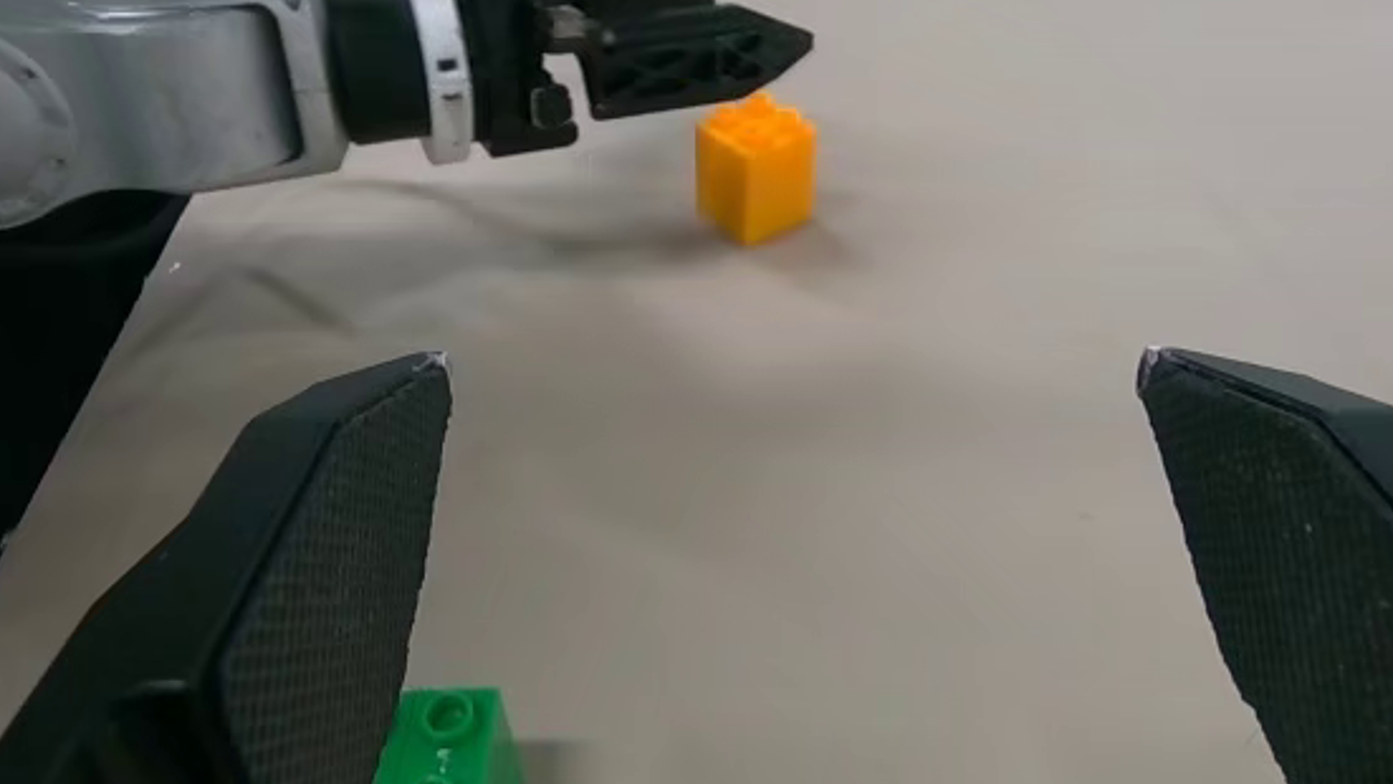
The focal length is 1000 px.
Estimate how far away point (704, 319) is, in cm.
31.5
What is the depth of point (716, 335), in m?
0.310
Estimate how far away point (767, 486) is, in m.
0.261
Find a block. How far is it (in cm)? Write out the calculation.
Position in the image: (757, 142)
Opposite edges: (699, 169), (812, 169)
Apparent size = 812 - 699 = 113 px
Physical size ~ 3.9 cm
Depth = focal length * physical size / apparent size = 1000 * 3.9 / 113 = 34.5 cm
